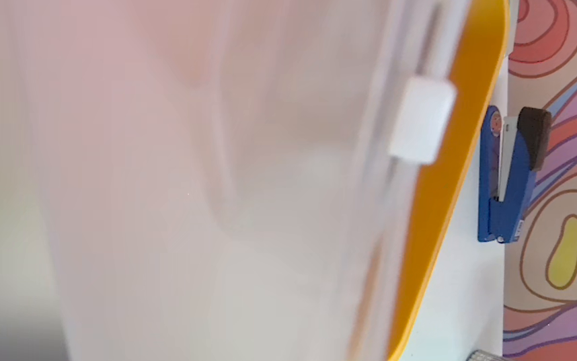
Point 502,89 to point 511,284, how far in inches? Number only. 10.4
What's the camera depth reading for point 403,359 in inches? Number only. 19.7
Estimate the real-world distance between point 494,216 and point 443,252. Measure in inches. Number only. 3.7
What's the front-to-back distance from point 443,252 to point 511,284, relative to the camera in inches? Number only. 7.5
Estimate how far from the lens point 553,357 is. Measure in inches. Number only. 28.3
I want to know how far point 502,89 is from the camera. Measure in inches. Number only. 25.9
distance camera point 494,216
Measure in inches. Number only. 24.0
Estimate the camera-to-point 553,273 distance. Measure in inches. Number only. 28.2
